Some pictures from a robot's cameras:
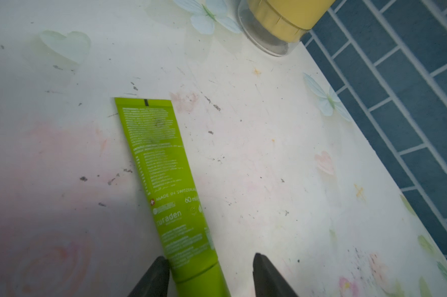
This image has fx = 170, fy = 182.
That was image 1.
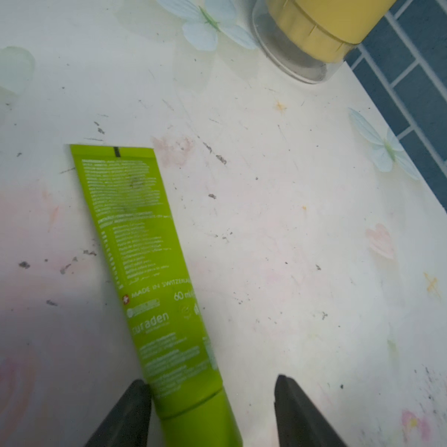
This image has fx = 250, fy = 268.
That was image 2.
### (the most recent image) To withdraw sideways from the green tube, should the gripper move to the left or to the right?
right

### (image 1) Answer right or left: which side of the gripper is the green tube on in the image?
left

